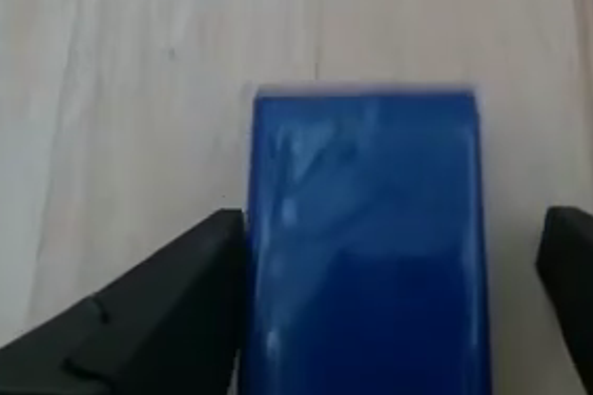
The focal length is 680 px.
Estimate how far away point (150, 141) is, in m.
0.116
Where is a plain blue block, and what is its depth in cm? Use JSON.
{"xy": [364, 356], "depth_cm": 9.1}
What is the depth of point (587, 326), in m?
0.091
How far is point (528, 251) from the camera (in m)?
0.108
